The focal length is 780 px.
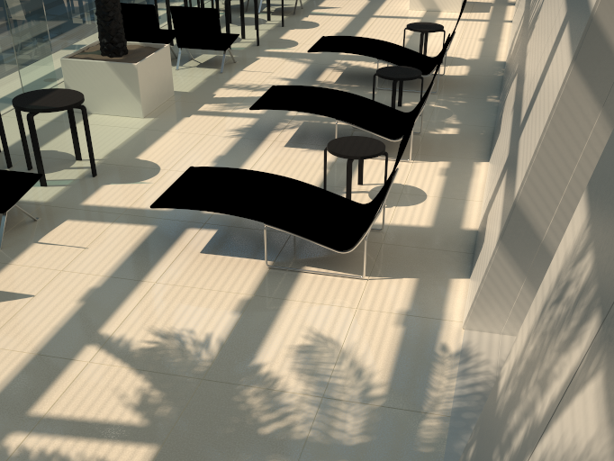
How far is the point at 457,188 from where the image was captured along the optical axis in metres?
8.04

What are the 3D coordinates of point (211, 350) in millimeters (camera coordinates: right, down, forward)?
(-671, 839, 5446)

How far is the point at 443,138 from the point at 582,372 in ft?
24.3

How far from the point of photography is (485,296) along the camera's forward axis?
5526 mm

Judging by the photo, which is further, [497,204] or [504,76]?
[504,76]

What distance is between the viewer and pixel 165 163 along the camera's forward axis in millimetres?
8653

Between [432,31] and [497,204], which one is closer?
[497,204]

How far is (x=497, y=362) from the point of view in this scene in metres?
5.31

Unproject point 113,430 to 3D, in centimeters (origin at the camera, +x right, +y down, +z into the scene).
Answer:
(-118, 121, 467)

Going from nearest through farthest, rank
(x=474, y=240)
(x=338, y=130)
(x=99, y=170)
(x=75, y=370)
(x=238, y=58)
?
1. (x=75, y=370)
2. (x=474, y=240)
3. (x=99, y=170)
4. (x=338, y=130)
5. (x=238, y=58)

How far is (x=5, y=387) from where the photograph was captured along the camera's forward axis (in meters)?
5.07

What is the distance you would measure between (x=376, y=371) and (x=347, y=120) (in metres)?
4.07

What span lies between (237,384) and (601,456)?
140 inches

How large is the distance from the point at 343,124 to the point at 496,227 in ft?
14.4

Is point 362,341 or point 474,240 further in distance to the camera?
point 474,240

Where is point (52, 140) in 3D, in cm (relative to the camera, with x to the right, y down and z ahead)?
(-290, -101, 930)

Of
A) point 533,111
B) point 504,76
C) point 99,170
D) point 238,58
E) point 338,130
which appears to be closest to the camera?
point 533,111

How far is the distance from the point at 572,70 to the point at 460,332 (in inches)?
76.0

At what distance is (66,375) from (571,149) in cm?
356

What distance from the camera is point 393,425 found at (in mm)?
4701

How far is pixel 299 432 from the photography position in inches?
183

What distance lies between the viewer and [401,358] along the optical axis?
535cm

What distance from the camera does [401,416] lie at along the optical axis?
4.78 m
